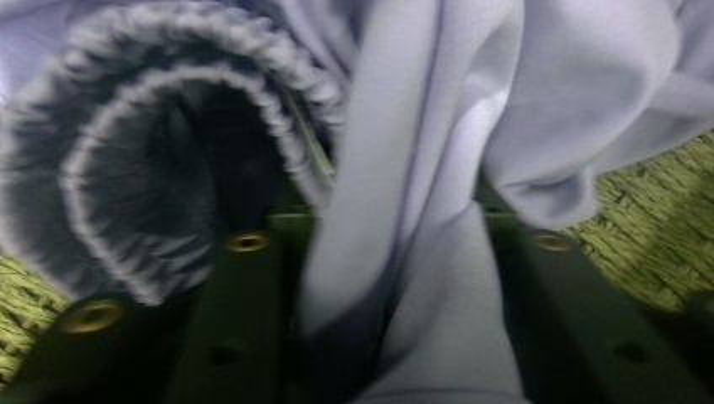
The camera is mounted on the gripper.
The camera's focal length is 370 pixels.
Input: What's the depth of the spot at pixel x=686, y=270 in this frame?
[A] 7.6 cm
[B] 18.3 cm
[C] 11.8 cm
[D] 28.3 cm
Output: C
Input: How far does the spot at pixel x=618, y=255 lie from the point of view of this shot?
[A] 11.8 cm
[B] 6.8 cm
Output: A
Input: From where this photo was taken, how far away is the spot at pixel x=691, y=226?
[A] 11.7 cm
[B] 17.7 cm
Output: A
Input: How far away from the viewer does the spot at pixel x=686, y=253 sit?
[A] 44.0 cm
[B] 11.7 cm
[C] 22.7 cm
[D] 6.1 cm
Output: B
